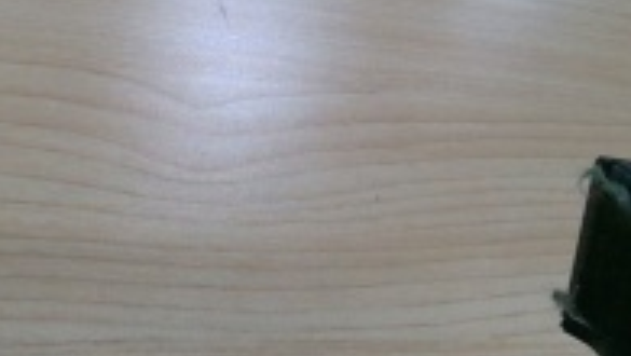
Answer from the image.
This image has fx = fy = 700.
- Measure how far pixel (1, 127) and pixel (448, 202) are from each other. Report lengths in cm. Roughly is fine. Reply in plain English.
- Between pixel (1, 127) and pixel (448, 202), the distance is 12 centimetres.
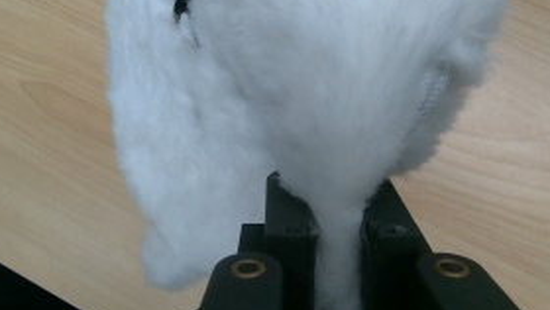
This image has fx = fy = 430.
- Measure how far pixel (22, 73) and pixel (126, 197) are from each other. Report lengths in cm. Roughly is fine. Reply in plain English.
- Between pixel (22, 73) and pixel (126, 197), the distance is 12 centimetres.
